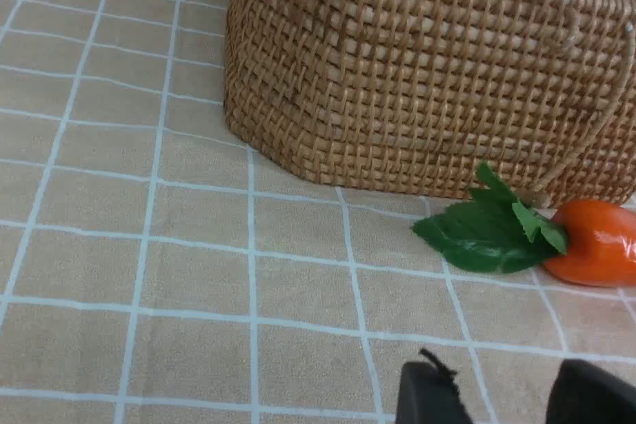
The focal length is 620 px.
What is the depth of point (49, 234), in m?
0.27
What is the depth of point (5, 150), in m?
0.31
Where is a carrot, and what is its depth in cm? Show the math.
Position in the image: (619, 245)
Edges: (617, 287), (622, 208)
Size in pixels = √((622 − 617)² + (287 − 208)²) = 79 px
True size ≈ 4.0 cm
Distance from the camera = focal length × true size / size in pixels = 620 × 4.0 / 79 = 31.4 cm
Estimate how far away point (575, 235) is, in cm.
30.1
